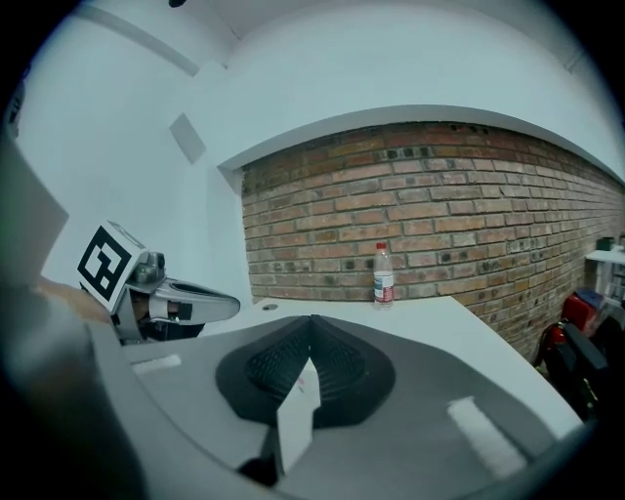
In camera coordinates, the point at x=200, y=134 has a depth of 47.4 centimetres.
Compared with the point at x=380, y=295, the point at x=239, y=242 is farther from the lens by 26.1 centimetres.
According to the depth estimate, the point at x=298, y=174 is 60.5 centimetres from the camera.
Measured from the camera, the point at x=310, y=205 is 59.6 centimetres away.
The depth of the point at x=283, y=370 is 7.4 centimetres.
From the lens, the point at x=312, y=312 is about 51.6 centimetres away.
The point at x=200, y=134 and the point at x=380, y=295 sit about 98.9 centimetres from each other.
